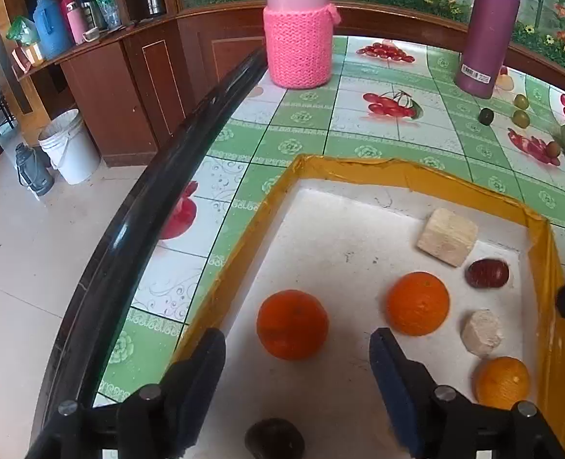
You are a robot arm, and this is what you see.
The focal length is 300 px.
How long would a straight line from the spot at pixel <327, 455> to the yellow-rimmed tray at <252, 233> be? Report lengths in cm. about 12.3cm
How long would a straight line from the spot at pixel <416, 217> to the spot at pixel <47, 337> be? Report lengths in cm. about 135.9cm
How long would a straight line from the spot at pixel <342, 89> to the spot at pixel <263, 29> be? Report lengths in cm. about 90.3cm
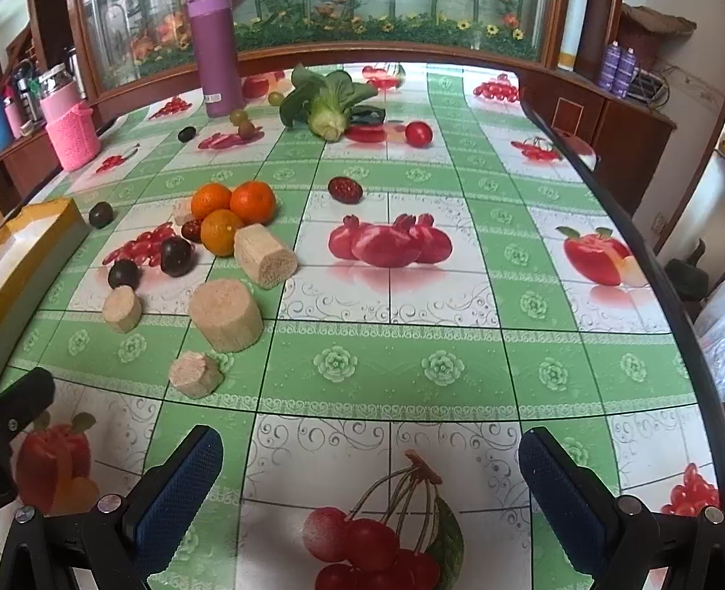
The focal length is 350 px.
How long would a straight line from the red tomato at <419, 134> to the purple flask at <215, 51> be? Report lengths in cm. about 32.7cm
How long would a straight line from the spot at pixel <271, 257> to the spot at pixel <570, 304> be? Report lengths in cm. about 20.0cm
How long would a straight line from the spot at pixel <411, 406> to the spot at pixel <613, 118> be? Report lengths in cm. about 139.6cm
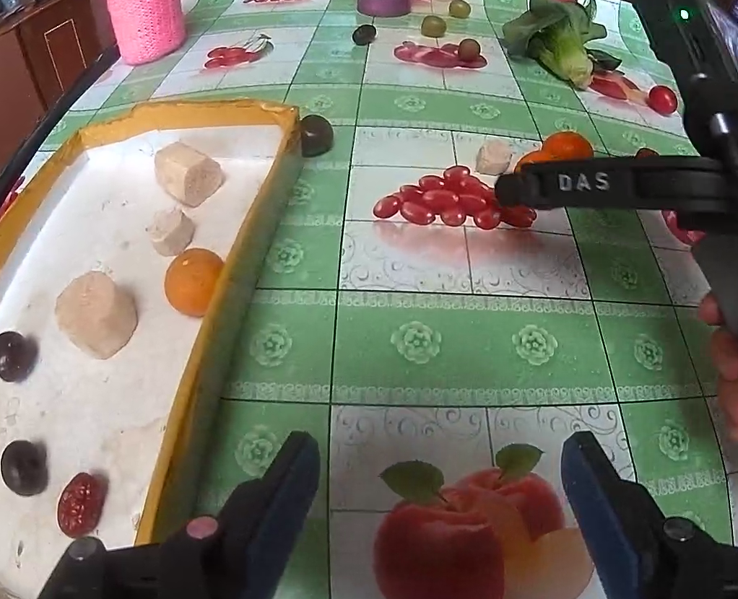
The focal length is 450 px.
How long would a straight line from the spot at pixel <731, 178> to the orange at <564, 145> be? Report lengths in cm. about 15.2cm
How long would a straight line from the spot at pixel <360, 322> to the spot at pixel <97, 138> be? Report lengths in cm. about 24.5cm
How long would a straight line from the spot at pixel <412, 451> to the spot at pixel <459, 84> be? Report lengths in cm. about 30.0cm
